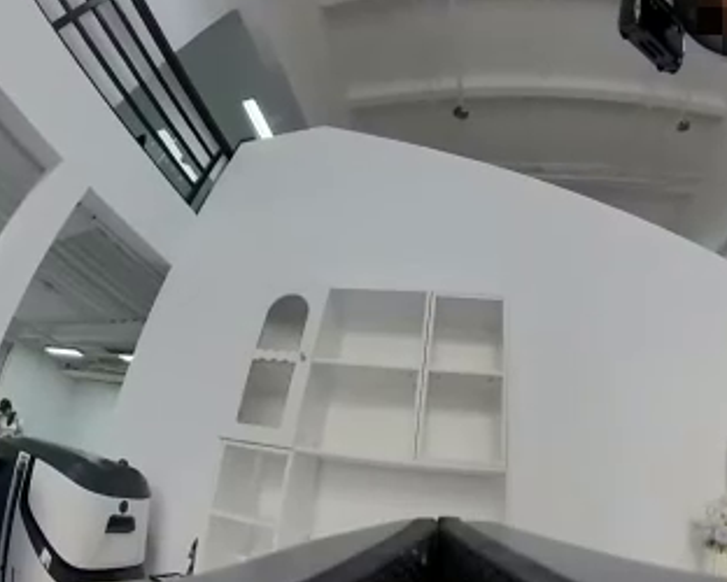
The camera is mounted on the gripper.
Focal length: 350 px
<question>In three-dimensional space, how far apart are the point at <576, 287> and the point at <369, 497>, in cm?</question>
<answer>About 131cm.</answer>
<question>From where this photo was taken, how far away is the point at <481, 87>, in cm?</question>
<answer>The point at <481, 87> sits about 468cm away.</answer>
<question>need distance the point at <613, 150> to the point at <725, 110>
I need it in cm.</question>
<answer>It's about 193cm.</answer>
